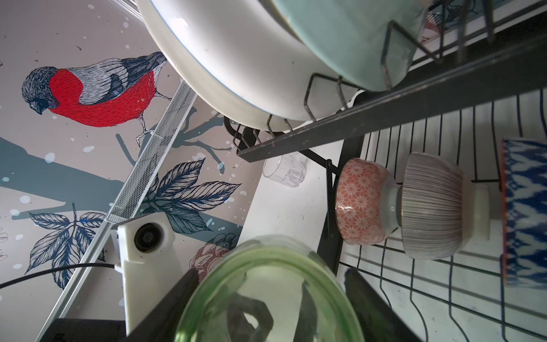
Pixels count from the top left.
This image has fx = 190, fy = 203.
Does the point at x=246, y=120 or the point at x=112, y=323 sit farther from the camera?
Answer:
point at x=112, y=323
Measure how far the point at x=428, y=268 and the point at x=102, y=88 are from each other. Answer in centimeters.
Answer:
80.6
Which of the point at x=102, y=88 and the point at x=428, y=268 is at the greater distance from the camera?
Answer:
point at x=102, y=88
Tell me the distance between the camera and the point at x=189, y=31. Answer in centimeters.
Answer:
9.1
